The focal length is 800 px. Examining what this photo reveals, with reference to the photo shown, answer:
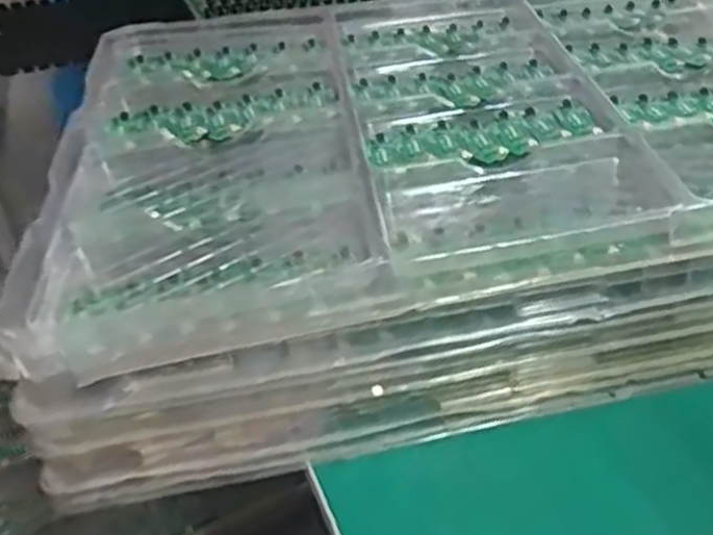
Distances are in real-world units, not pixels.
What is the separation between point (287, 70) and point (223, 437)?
0.314 meters

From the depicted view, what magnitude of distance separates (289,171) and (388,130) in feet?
0.244

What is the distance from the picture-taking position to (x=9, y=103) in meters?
1.332

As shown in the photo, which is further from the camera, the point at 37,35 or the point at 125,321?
the point at 37,35

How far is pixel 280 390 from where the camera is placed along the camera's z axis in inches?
17.70

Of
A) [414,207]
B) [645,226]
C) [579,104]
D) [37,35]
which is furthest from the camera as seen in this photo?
[37,35]

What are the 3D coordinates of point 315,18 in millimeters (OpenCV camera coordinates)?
(-37, -225, 717)

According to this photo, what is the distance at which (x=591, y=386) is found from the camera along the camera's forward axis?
1.553 ft

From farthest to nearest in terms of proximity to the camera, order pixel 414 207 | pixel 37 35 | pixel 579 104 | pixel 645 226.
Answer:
pixel 37 35 > pixel 579 104 > pixel 414 207 > pixel 645 226

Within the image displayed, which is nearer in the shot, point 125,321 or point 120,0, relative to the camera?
point 125,321

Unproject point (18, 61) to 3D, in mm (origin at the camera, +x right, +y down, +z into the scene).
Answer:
(-351, -220, 895)

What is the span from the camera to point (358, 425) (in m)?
0.468

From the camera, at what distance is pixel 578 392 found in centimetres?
47.4

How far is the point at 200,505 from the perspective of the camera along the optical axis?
102.6 cm

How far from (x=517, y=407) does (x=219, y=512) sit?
0.638 metres

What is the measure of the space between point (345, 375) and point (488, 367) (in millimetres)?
80

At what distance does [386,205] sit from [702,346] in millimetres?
212

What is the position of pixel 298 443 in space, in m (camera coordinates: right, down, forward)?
(-0.029, 0.095, 0.469)

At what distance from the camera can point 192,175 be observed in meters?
0.550

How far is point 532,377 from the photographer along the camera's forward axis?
1.522 ft

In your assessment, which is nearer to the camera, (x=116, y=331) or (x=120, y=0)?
(x=116, y=331)

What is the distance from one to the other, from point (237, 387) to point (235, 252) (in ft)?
0.264

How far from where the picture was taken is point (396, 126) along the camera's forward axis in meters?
0.561
